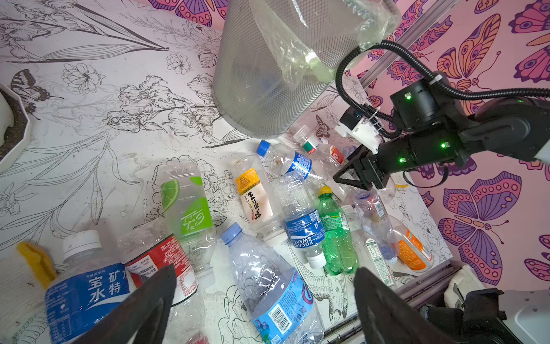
<question>Which direction, right or left, gets the light-blue label seen at (x=278, y=323) over to the white cap seen at (x=81, y=241)?</question>
<answer>left</answer>
<question>In the image, should the white cap seen at (x=81, y=241) move up or down to reach the light-blue label seen at (x=278, y=323)?</question>
<answer>down</answer>
<question>For the blue label seen at (x=81, y=299) to end up at the light-blue label seen at (x=278, y=323), does it shift right or left?</question>
<answer>right</answer>
<question>If the green bottle seen at (x=341, y=254) marks the destination, how far should the light-blue label seen at (x=278, y=323) travel left/right, up/down and forward/back as the camera sees it?</question>
<answer>right: 11.8 centimeters, up: 5.5 centimeters, forward: 7.9 centimeters</answer>
<question>Imagine the robot picked up the blue label seen at (x=81, y=299) and placed it at the light-blue label seen at (x=278, y=323). Would it have moved the object closer to the camera or farther from the camera?</question>
<answer>farther</answer>
